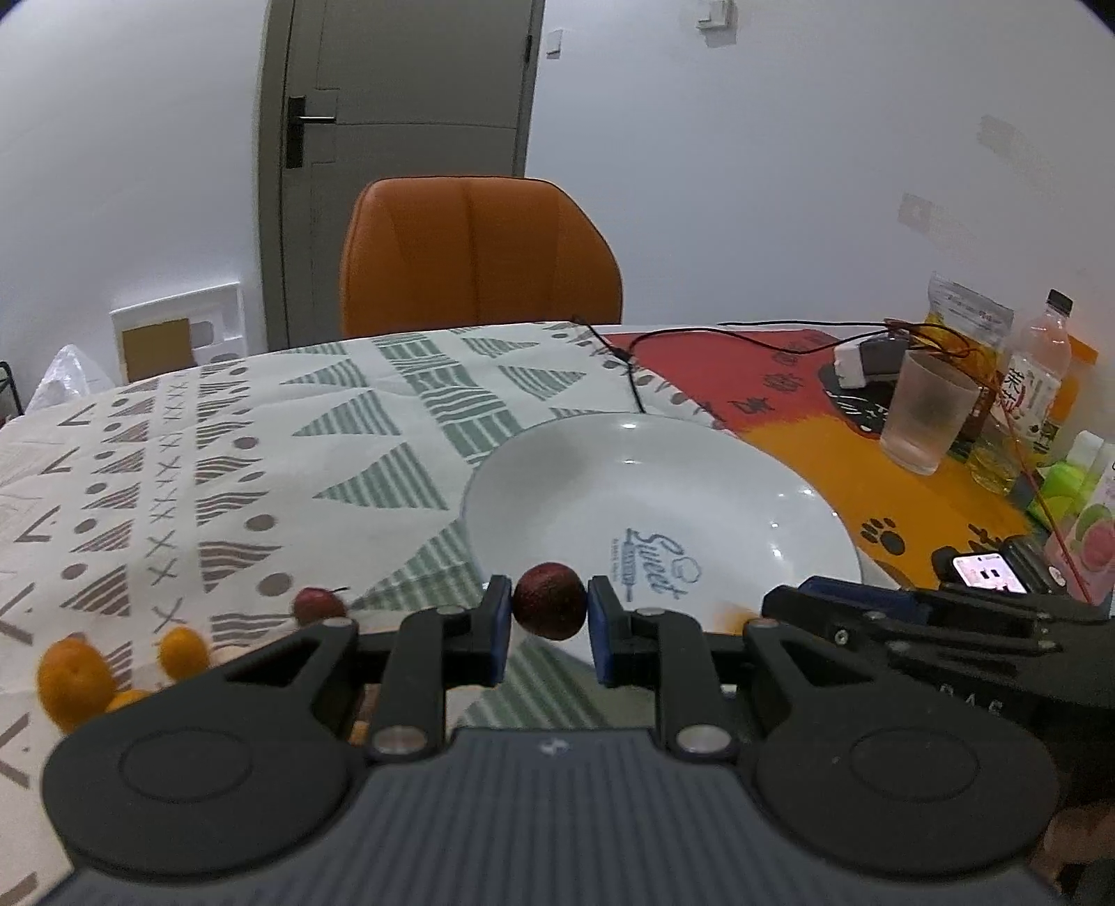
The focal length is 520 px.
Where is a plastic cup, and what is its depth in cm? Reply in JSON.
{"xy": [934, 398], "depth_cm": 36.5}
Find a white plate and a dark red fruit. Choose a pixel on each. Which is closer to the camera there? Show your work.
White plate: pixel (690, 520), depth: about 29.8 cm
Dark red fruit: pixel (548, 602), depth: about 13.7 cm
Compare the depths: 13.7 < 29.8
Closer to the camera: dark red fruit
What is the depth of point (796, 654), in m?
0.085
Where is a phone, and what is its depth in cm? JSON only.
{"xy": [981, 571], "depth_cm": 27.4}
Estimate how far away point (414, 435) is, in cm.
34.8
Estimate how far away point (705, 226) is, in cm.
99.0
